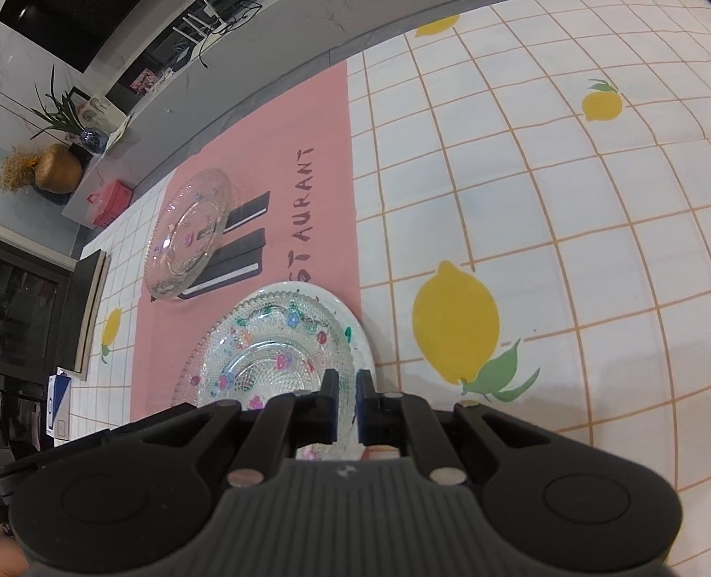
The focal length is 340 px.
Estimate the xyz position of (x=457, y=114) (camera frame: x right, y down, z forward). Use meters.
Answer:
(0.075, -0.128, 0.223)

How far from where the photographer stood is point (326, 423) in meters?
0.089

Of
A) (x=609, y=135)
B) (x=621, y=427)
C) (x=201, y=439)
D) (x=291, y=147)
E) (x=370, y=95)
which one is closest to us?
(x=201, y=439)

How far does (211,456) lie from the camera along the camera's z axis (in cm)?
6.4

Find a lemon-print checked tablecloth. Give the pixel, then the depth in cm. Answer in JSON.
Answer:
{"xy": [538, 194], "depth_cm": 17.7}

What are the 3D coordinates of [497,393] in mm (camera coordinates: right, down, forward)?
(71, 52, 158)

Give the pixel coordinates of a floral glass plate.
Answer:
(270,350)

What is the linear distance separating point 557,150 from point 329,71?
0.263 metres

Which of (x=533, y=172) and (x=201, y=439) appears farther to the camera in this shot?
(x=533, y=172)

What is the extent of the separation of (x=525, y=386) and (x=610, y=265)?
80 mm

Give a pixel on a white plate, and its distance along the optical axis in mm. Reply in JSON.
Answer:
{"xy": [360, 332], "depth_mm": 191}

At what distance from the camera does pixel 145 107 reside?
120.2 centimetres

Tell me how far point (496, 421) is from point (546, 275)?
11.5 centimetres

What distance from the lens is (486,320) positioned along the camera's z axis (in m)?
0.172

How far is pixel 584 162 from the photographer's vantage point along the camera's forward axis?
0.547ft

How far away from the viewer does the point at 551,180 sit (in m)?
0.175

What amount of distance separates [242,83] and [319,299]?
4.553ft

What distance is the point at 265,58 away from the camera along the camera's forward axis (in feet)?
3.648

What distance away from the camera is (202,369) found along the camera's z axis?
0.239 meters

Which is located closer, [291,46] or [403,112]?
[403,112]

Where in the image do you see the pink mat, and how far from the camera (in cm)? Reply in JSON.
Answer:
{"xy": [326, 139], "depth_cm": 28.2}
